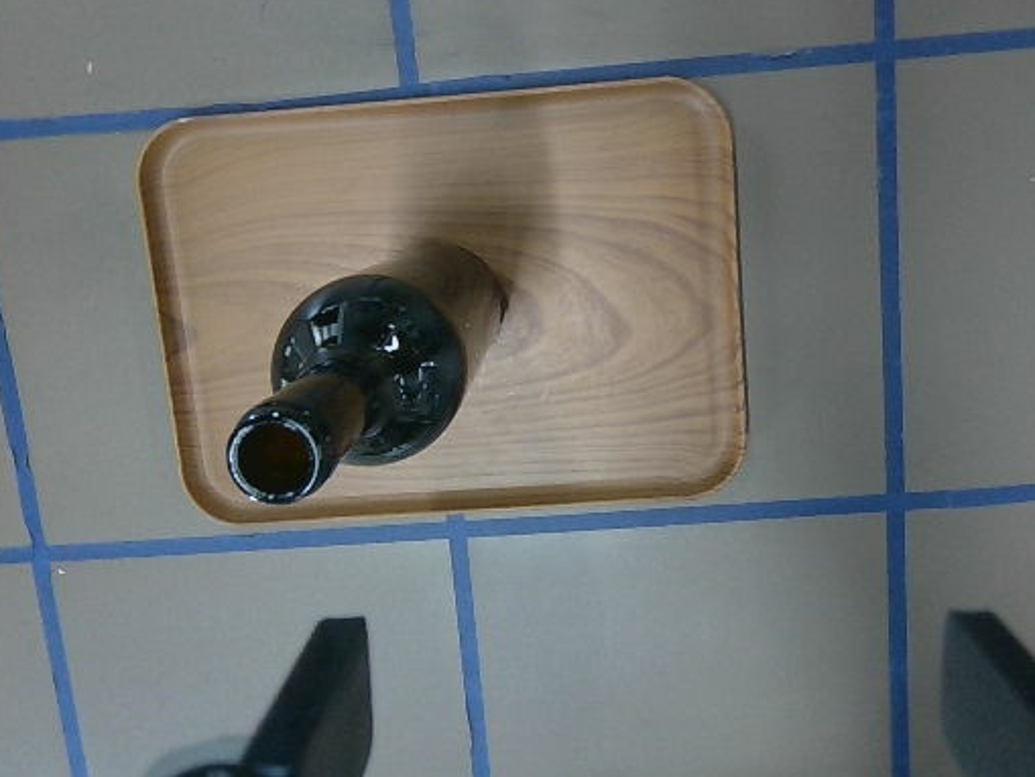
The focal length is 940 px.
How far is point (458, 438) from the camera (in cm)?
52.2
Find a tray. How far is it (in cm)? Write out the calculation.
Pixel: (592, 194)
Opposite edges: (161, 325), (739, 283)
Size in pixels = √((739 − 161)² + (325 − 283)²) = 580 px
Actual size ≈ 31.3 cm
Distance from the camera = focal length × actual size ÷ size in pixels = 940 × 31.3 ÷ 580 = 50.7 cm
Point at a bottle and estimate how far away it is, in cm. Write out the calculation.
Pixel: (379, 352)
Opposite edges: (325, 287), (400, 459)
Size in pixels = √((400 − 325)² + (459 − 287)²) = 188 px
Actual size ≈ 7.0 cm
Distance from the camera = focal length × actual size ÷ size in pixels = 940 × 7.0 ÷ 188 = 35.0 cm
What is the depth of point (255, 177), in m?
0.501
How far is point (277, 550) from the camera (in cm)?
53.9
